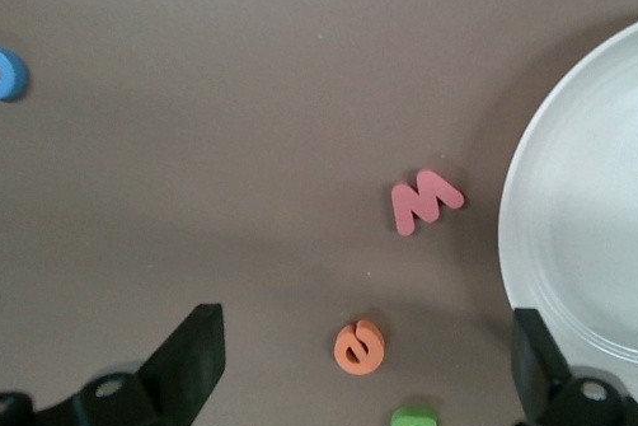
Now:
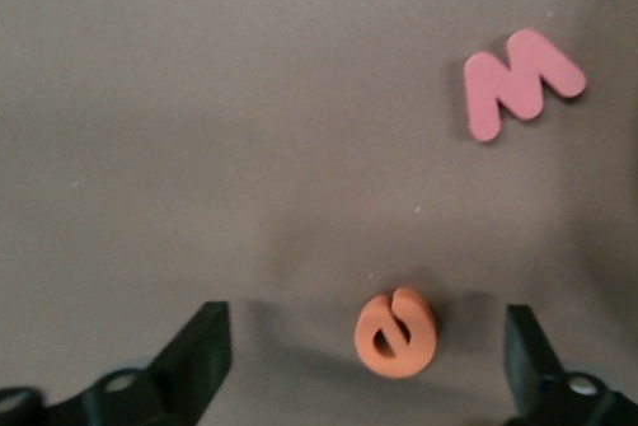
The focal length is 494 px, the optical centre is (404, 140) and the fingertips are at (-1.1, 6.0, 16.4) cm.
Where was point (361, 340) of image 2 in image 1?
[337, 352]
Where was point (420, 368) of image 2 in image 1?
[374, 368]
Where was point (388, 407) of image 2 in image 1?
[356, 391]
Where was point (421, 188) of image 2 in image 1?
[370, 261]
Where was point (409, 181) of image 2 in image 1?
[362, 257]
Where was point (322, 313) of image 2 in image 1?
[312, 337]
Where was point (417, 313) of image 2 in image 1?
[372, 336]
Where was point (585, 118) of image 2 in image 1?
[466, 218]
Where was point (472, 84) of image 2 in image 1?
[396, 202]
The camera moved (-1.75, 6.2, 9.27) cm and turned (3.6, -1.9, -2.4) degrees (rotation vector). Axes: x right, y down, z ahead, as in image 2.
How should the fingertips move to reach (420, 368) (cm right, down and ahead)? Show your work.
Match in image 1: (374, 368)
Lens distortion: small
With the camera's turn undone = (374, 368) rotated by (-3.6, 1.9, 2.4) degrees = (379, 405)
Disparity in x = 379 − 420 = -41 px
Pixels from centre = 379 − 404 = -25 px
Depth = (focal length × move right − pixels from centre × move ahead) ÷ disparity = (494 × (-1.75) − (-25) × 9.27) ÷ (-41) = (-864.5 − (-231.75)) ÷ (-41) = -632.75 ÷ (-41) = 15.4 cm
Right of the camera = (x − centre x) × depth ÷ focal length = (420 − 404) × 15.4 ÷ 494 = 0.5 cm
Down from the camera = (y − centre y) × depth ÷ focal length = (368 − 140) × 15.4 ÷ 494 = 7.1 cm
From the fingertips = (right, down, depth) − fingertips = (0.5, 7.1, 15.4) − (-1.1, 6.0, 16.4) = (1.6, 1.1, -1.0) cm
Between the fingers? maybe
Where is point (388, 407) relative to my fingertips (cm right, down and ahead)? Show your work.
Match in image 1: (356, 391)
Lens distortion: small
With the camera's turn undone = (356, 391) rotated by (-3.6, 1.9, 2.4) degrees = (360, 429)
Disparity in x = 360 − 388 = -28 px
Pixels from centre = 360 − 404 = -44 px
Depth = (focal length × move right − pixels from centre × move ahead) ÷ disparity = (494 × (-1.75) − (-44) × 9.27) ÷ (-28) = (-864.5 − (-407.88)) ÷ (-28) = -456.62 ÷ (-28) = 16.3 cm
Right of the camera = (x − centre x) × depth ÷ focal length = (388 − 404) × 16.3 ÷ 494 = -0.5 cm
Down from the camera = (y − centre y) × depth ÷ focal length = (407 − 140) × 16.3 ÷ 494 = 8.8 cm
From the fingertips = (right, down, depth) − fingertips = (-0.5, 8.8, 16.3) − (-1.1, 6.0, 16.4) = (0.6, 2.8, -0.1) cm
Between the fingers? no
